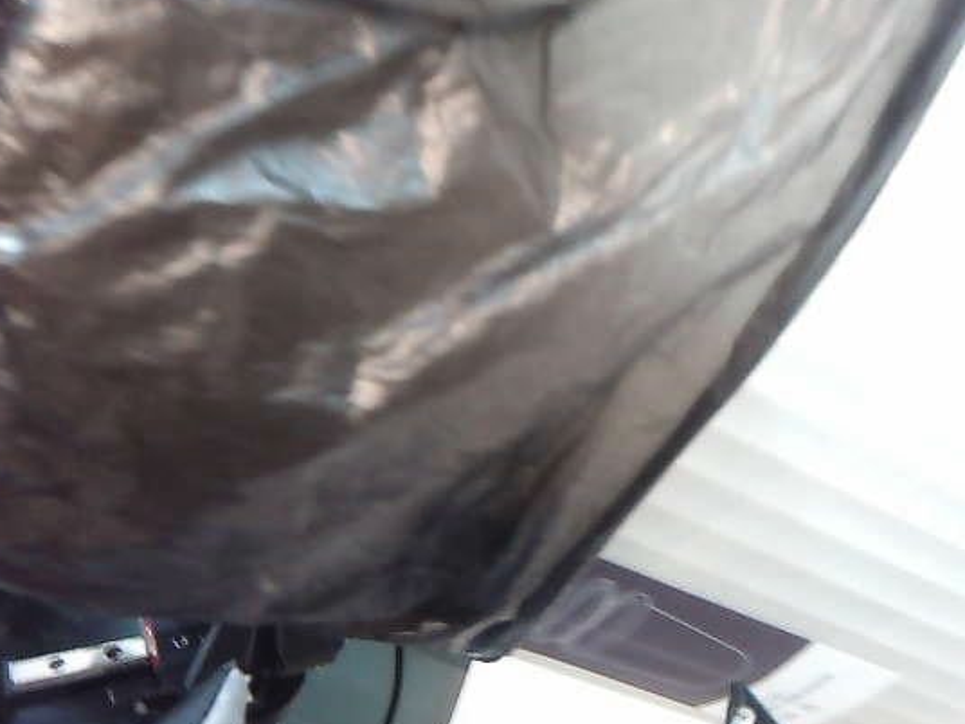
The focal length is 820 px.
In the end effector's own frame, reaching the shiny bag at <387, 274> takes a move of 1.1 cm left, 4.1 cm up and 2.3 cm forward.
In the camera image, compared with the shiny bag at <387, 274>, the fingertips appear lower.
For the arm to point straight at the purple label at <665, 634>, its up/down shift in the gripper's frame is 5.6 cm down.
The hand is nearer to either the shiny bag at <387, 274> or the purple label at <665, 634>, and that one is the shiny bag.
